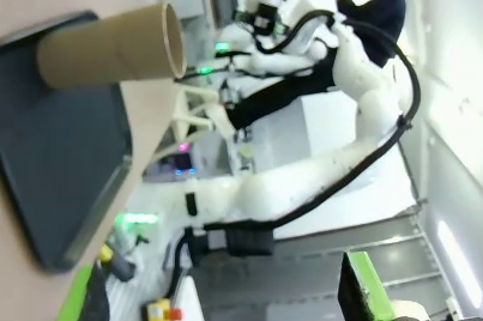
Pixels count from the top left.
Input: What's the tan cup at (132, 46)'s width?
a: 3.7 centimetres b: 1.1 centimetres c: 7.0 centimetres d: 2.0 centimetres
Output: c
Input: How long is the tan cup at (132, 46), measured along its longest visible side?
a: 16.9 centimetres b: 31.8 centimetres
Output: a
Input: From where this photo was taken, how far away is the tan cup at (132, 46)?
a: 21.2 centimetres b: 4.7 centimetres c: 10.0 centimetres d: 45.0 centimetres
Output: d
